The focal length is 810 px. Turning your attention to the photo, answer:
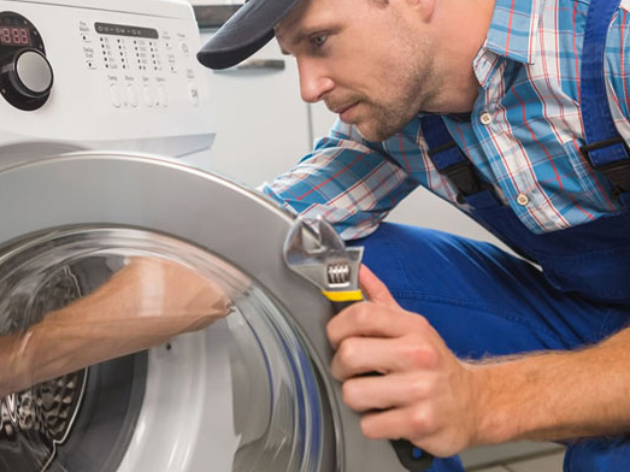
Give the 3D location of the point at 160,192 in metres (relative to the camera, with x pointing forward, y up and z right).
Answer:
(0.56, 0.03, -0.11)

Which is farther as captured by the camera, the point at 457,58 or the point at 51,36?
the point at 457,58

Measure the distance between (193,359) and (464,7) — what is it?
0.52 meters

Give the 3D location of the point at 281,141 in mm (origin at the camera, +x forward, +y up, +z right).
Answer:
(1472, 173, -62)

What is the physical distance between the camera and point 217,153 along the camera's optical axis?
56.2 inches

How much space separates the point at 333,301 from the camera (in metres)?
0.56

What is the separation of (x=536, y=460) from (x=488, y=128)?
892mm

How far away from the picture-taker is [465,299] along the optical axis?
1.02 meters

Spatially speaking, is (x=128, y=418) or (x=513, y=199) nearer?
(x=128, y=418)

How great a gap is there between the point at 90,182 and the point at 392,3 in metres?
0.50

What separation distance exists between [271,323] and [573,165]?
409mm

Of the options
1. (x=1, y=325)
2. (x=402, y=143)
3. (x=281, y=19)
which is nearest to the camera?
(x=1, y=325)

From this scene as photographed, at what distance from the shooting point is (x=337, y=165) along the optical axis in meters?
1.08

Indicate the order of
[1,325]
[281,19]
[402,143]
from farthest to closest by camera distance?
[402,143], [281,19], [1,325]

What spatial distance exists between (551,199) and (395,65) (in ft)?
0.77

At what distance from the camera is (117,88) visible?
737 mm

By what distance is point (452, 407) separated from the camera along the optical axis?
0.61 meters

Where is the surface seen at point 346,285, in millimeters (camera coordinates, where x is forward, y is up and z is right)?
(561, -34, 22)

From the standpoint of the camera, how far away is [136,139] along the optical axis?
0.75 m

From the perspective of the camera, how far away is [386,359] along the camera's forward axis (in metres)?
0.57

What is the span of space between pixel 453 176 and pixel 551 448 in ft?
2.73

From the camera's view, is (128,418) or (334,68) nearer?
(128,418)

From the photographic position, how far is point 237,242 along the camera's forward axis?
0.57m
